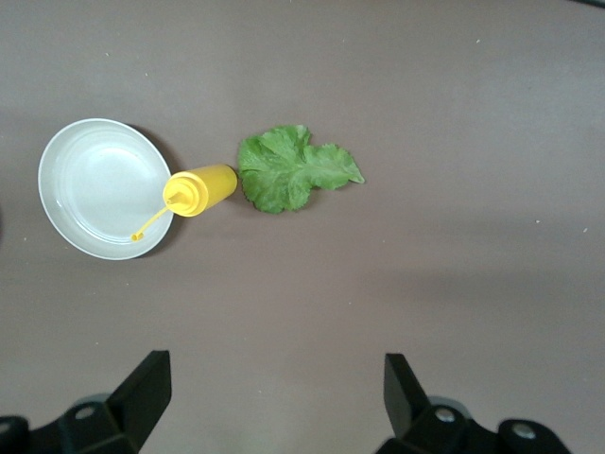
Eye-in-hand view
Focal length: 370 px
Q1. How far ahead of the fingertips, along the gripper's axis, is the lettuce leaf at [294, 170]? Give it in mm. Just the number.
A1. 344

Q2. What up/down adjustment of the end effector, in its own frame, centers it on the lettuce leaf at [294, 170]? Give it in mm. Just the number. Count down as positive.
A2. -99

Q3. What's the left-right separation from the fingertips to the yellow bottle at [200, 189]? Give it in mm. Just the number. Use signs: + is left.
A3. 96

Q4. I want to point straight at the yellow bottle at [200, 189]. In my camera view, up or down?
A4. up

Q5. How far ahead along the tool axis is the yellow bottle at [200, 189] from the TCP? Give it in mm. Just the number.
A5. 229

